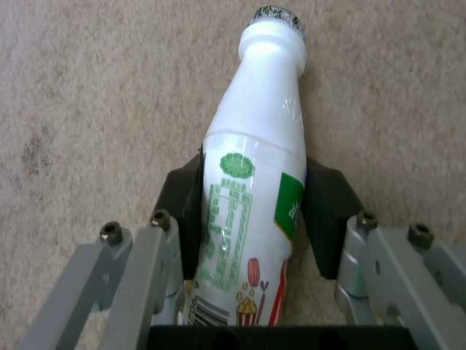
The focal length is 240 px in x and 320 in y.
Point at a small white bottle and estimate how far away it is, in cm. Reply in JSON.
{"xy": [253, 160], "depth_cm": 9.6}
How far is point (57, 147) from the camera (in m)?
0.168
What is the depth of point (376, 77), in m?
0.124
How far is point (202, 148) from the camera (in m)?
0.112
